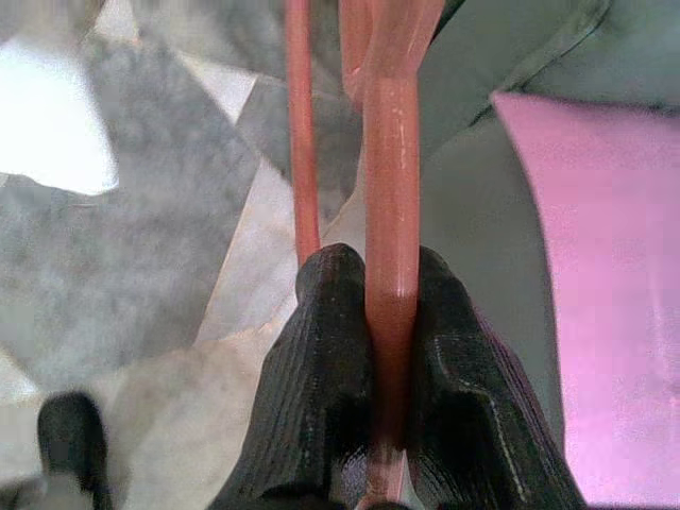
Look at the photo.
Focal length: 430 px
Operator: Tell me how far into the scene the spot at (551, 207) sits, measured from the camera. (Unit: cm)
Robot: 36.3 cm.
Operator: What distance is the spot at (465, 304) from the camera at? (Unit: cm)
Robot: 7.1 cm.
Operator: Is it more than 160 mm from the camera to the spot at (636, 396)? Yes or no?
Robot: Yes.
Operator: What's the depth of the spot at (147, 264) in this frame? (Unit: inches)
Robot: 25.6 in.
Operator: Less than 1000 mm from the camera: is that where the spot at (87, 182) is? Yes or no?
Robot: Yes.
